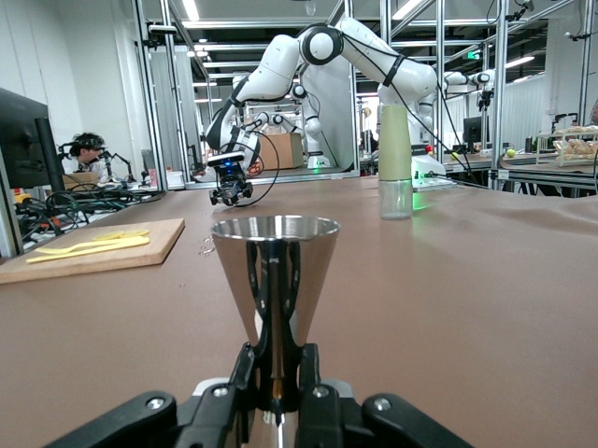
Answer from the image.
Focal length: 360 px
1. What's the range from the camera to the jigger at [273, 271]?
The jigger at [273, 271] sits about 4.6 in away.
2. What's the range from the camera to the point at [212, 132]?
The point at [212, 132] sits about 44.9 in away.
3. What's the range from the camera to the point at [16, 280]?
The point at [16, 280] sits about 20.1 in away.
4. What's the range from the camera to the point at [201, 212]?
The point at [201, 212] sits about 41.6 in away.
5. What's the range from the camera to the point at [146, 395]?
The point at [146, 395] sits about 4.4 in away.
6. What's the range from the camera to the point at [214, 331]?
The point at [214, 331] sits about 12.9 in away.
